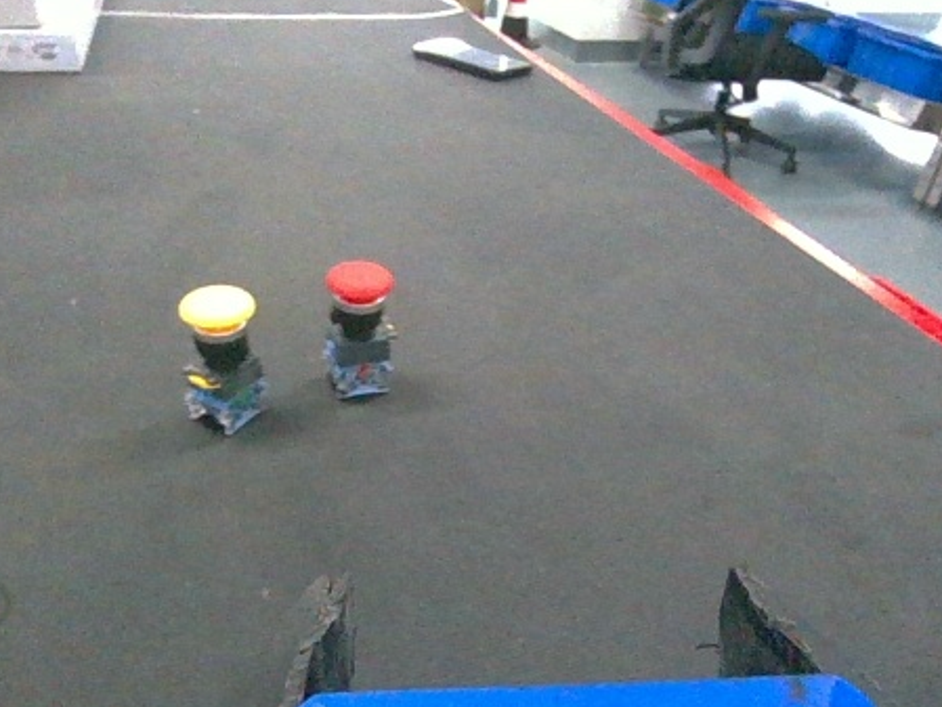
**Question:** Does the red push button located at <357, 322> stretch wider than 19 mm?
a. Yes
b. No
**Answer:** a

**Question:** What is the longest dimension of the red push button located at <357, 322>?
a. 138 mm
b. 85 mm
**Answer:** b

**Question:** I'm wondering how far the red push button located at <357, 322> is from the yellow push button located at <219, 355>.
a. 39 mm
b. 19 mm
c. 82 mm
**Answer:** c

